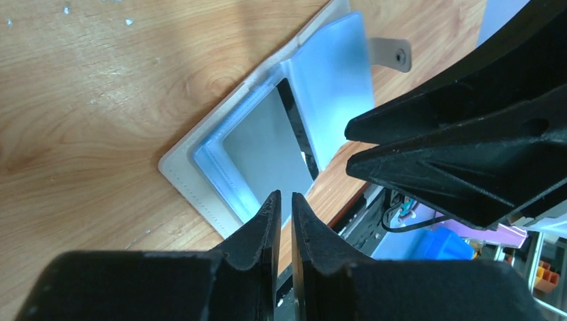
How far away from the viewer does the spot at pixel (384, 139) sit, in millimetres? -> Roughly 179 millimetres from the viewpoint.
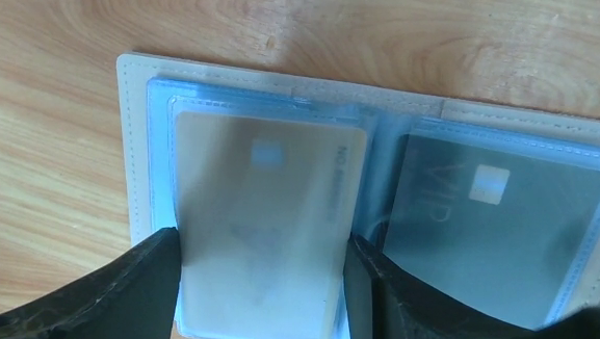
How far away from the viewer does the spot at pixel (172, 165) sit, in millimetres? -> Roughly 149 millimetres from the viewpoint.
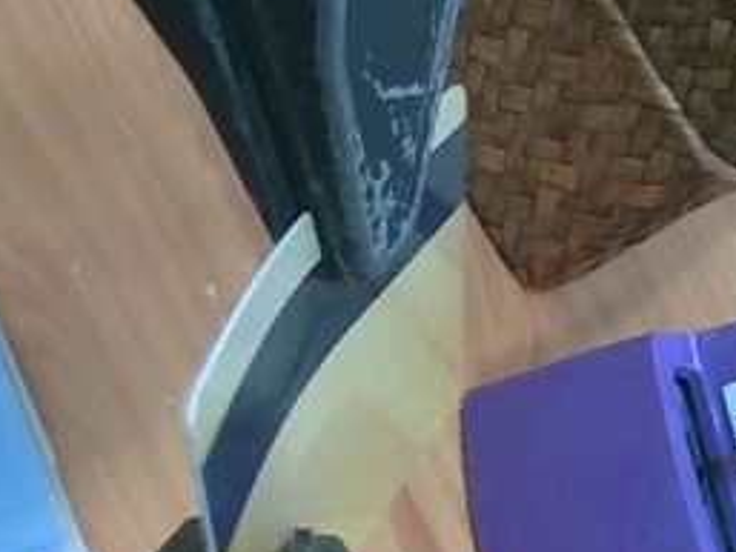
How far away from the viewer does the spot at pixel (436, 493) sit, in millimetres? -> Roughly 349 millimetres from the viewpoint.
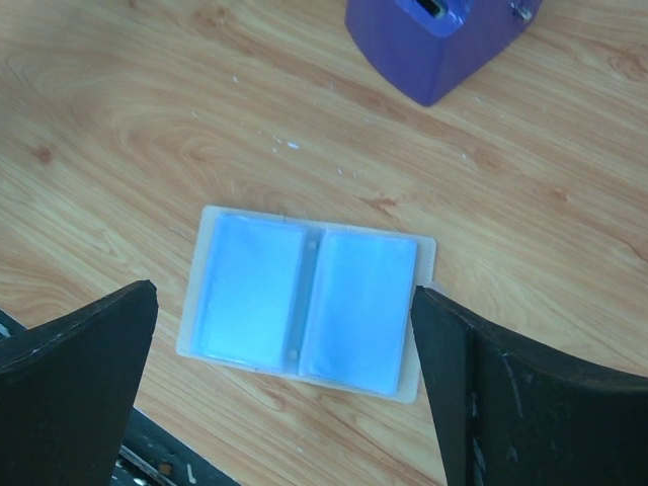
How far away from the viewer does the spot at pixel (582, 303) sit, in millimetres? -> Roughly 271 millimetres from the viewpoint.
